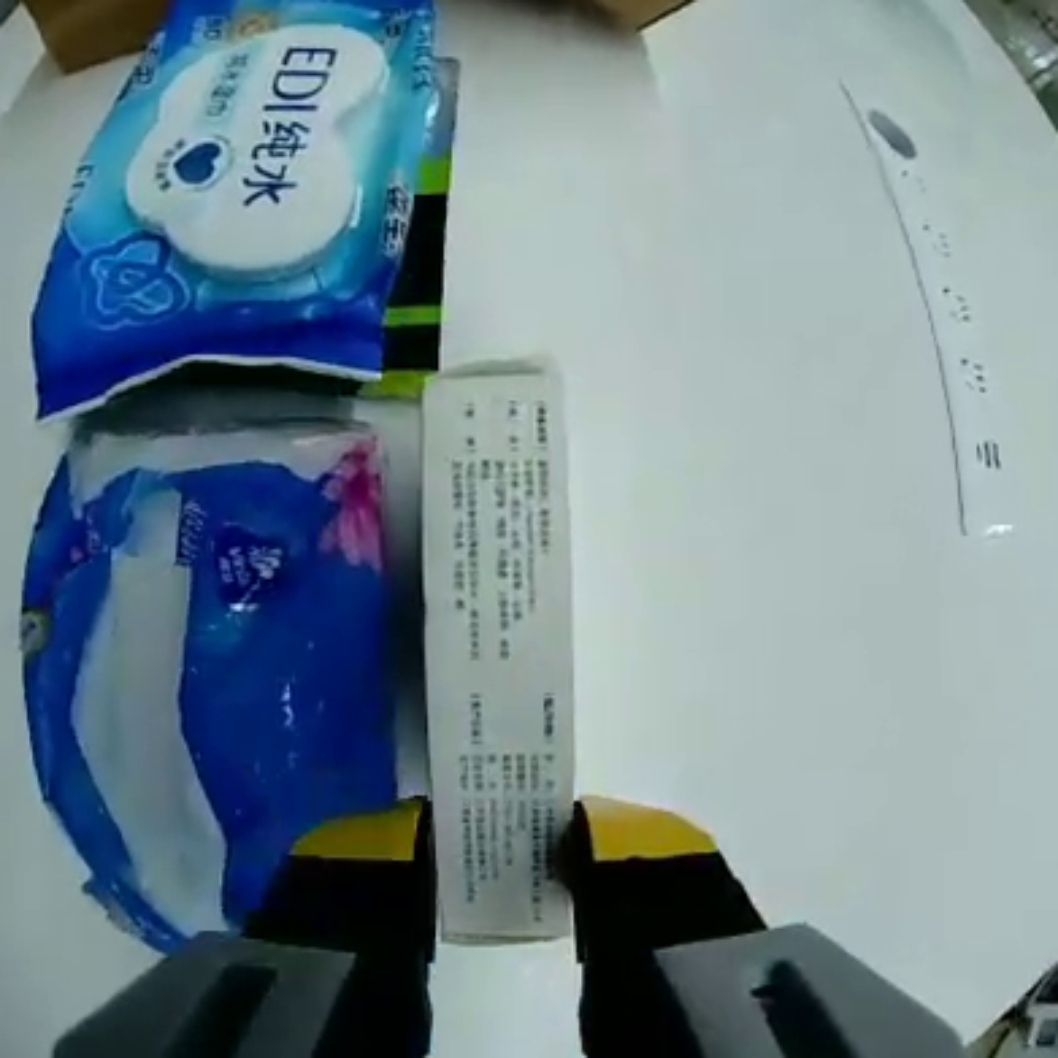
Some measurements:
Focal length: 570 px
What's the minimum gripper opening that fits around the long white carton (inches)? Return JSON.
=> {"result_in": 1.1}
depth of the long white carton
Give it in inches. Return JSON.
=> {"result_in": 4.0}
